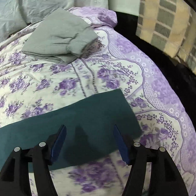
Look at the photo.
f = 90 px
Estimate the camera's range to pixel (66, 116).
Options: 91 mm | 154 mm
154 mm
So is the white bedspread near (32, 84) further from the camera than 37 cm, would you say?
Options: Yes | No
No
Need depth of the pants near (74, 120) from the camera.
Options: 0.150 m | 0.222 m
0.150 m
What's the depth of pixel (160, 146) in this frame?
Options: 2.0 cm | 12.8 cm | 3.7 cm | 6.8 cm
12.8 cm
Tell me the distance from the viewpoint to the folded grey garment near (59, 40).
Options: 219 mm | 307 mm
219 mm
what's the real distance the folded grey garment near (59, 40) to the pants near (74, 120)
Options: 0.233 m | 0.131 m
0.233 m
